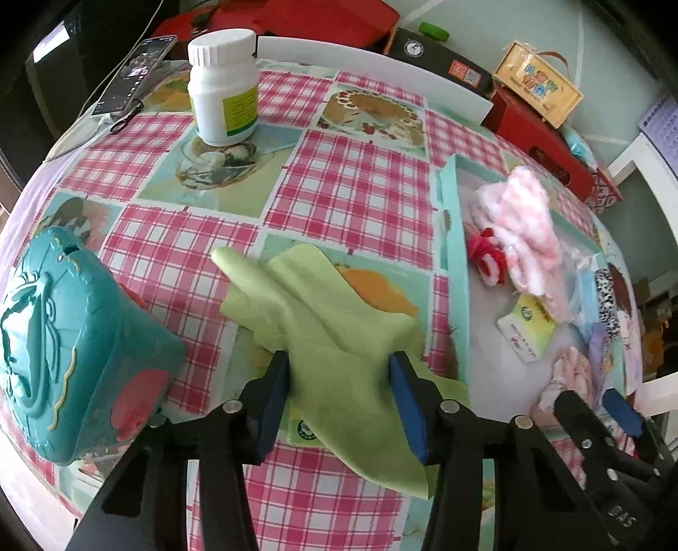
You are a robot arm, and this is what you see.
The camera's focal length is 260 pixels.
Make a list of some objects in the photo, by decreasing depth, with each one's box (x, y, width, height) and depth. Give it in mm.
teal tray: [436, 155, 188, 237]; 168 mm
pink fluffy cloth: [471, 167, 102, 155]; 165 mm
small yellow box: [497, 295, 59, 68]; 146 mm
green cloth: [211, 244, 257, 254]; 117 mm

